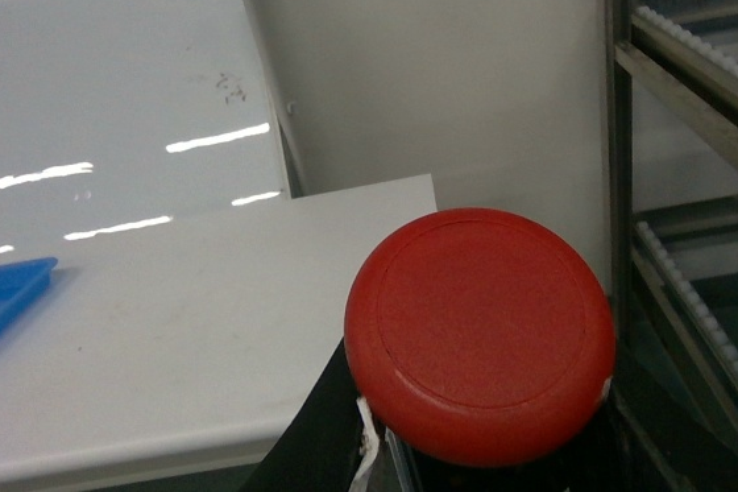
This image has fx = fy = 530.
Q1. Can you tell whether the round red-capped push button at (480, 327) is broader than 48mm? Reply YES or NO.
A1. NO

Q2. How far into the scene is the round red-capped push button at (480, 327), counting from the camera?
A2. The camera is 6.8cm from the round red-capped push button at (480, 327).

